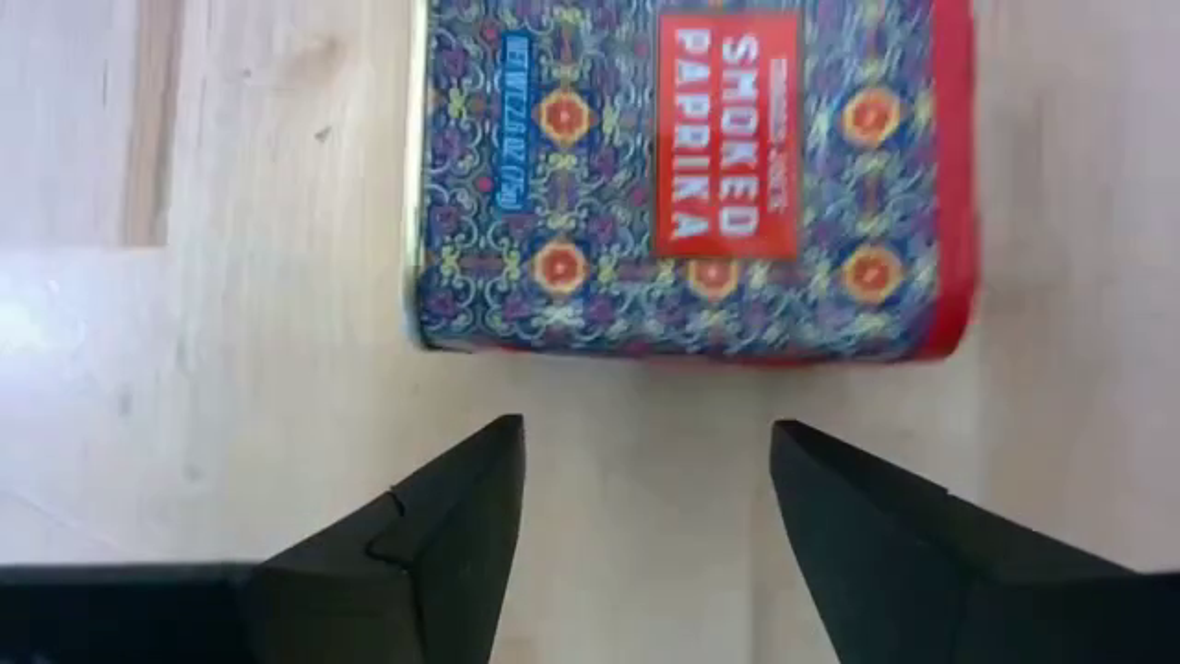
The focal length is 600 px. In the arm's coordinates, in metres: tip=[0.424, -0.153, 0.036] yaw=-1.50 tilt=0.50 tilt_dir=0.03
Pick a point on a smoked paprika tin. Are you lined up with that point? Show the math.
Smoked paprika tin: at (690, 181)
Where the gripper would land: (641, 439)
Offset right in the picture ≈ 0.004 m
Offset up in the picture ≈ 0.038 m
Picture right, in the arm's axes = (cos(yaw), sin(yaw)) = (cos(-1.50), sin(-1.50)) = (0.071, -0.997)
Picture up, in the arm's axes = (-sin(yaw), cos(yaw)) = (0.997, 0.071)
Move = offset right × picture right + offset up × picture up = 0.004 × (0.071, -0.997) + 0.038 × (0.997, 0.071) = (0.038, -0.001) m
Goal = tip + move = (0.424, -0.153) + (0.038, -0.001) = (0.462, -0.154) m
Distance to move = √(0.038² + (-0.001)²) = 0.038 m
Lined up (within 0.02 m)? 0.038 ≥ 0.02, so no
